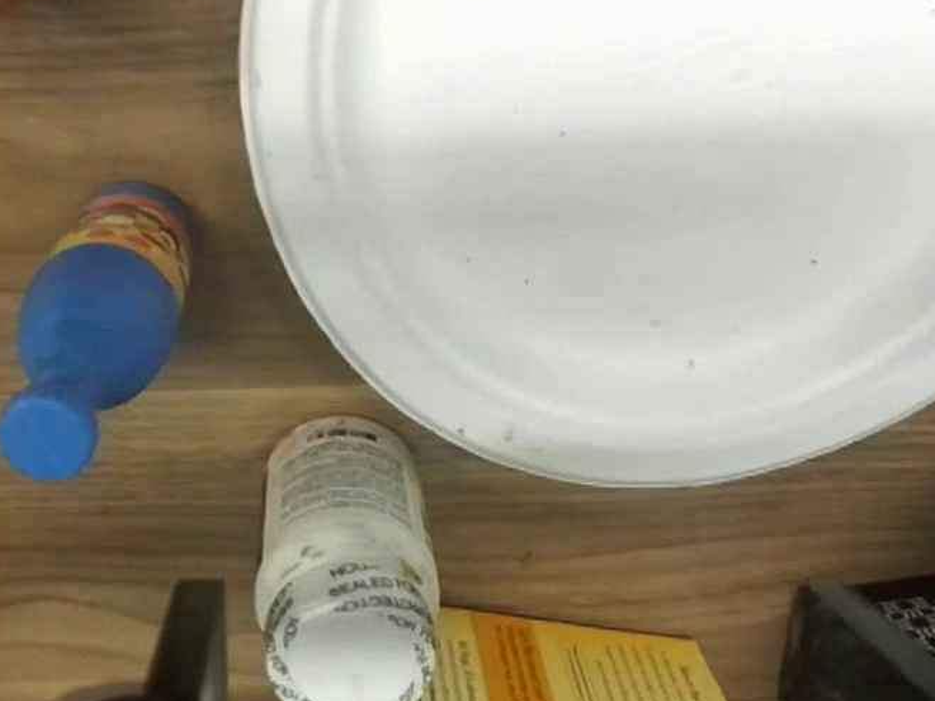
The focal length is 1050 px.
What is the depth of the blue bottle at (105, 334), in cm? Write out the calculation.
Real size ≈ 3.2 cm
Edges: (17, 313), (172, 351)
Apparent size = √((172 − 17)² + (351 − 313)²) = 160 px
Depth = focal length × real size ÷ apparent size = 1050 × 3.2 ÷ 160 = 21.0 cm
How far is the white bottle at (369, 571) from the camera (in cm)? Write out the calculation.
Real size ≈ 4.3 cm
Edges: (257, 571), (437, 571)
Apparent size = 437 − 257 = 180 px
Depth = focal length × real size ÷ apparent size = 1050 × 4.3 ÷ 180 = 25.1 cm
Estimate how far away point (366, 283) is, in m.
0.265
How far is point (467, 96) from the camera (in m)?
0.257
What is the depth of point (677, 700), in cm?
31.3
